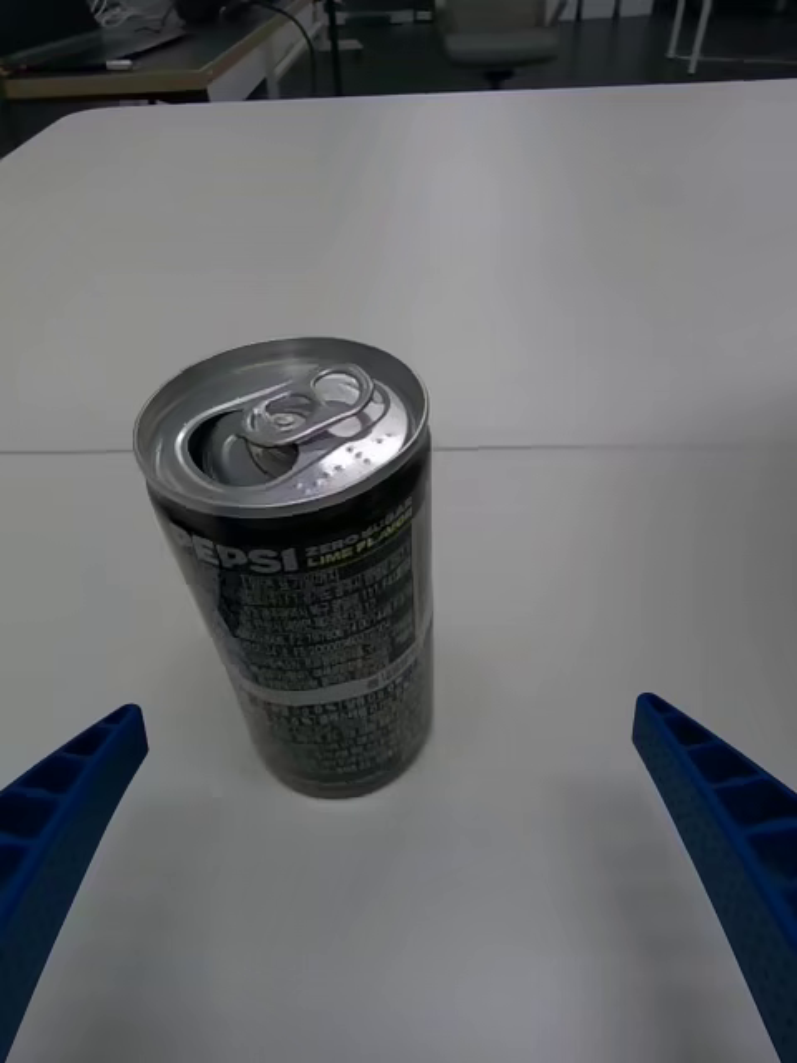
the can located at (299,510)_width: 48 millimetres
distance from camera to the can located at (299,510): 103 millimetres
